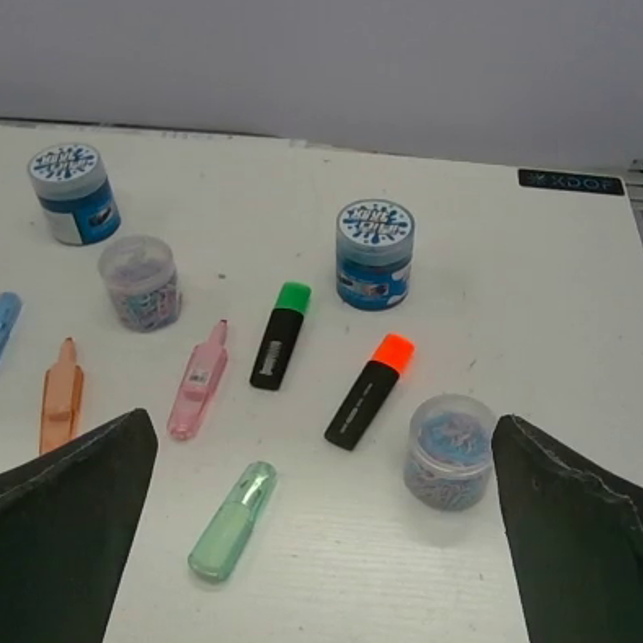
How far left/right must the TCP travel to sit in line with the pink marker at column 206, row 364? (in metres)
0.105m to the left.
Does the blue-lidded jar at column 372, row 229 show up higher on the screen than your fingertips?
Yes.
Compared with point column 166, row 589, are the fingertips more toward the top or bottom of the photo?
Top.
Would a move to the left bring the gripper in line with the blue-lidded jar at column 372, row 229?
No.
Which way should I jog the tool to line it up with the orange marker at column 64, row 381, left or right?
Left.
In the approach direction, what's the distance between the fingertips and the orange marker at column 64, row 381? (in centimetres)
20.6cm.
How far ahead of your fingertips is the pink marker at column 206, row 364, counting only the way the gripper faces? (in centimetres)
22.4cm.
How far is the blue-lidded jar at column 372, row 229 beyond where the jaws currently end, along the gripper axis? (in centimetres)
31.9cm.
